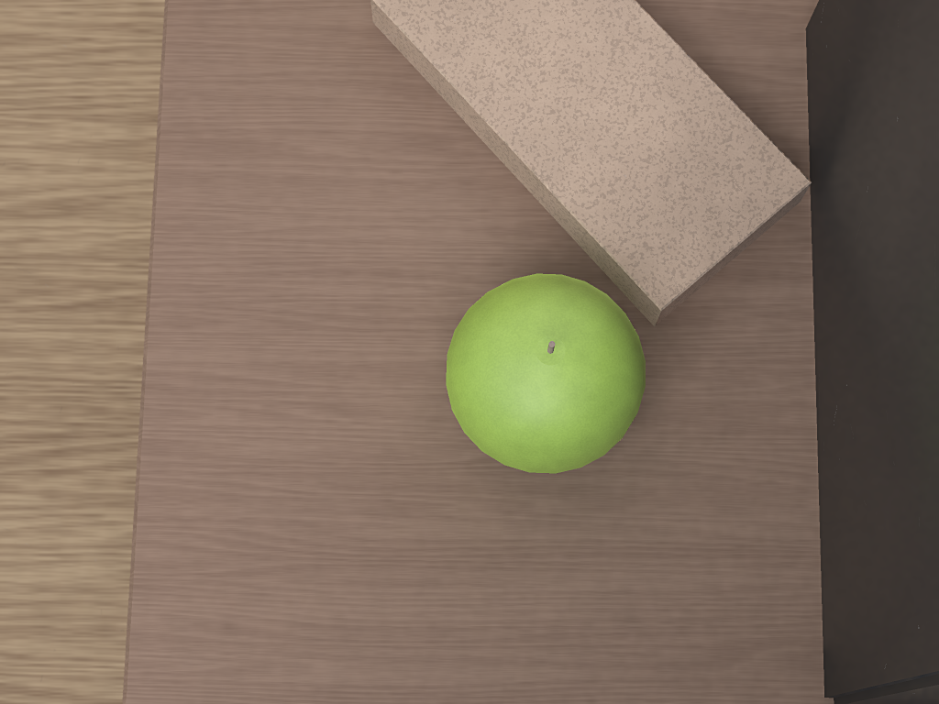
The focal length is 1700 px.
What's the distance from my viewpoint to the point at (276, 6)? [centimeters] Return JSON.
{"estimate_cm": 79.6}
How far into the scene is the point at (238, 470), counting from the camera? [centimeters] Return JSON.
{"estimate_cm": 74.1}
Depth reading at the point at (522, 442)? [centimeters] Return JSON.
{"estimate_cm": 68.4}
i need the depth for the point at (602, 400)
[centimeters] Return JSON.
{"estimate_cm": 68.0}
